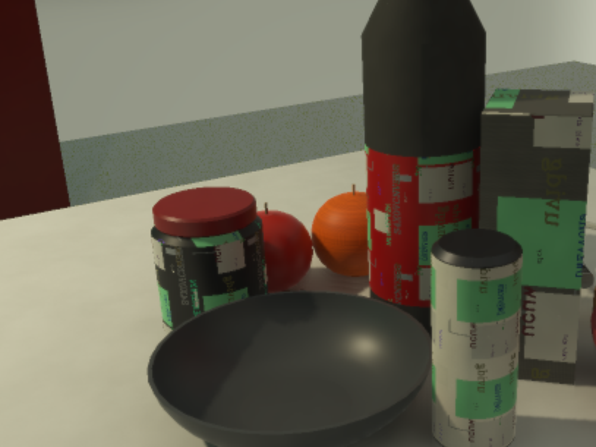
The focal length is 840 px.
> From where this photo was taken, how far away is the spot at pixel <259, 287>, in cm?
66.4
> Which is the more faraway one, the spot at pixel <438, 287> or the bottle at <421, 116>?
bottle at <421, 116>
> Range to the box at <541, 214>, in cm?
54.1
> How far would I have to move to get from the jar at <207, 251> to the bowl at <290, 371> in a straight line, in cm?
10.7
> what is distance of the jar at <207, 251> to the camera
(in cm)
62.8
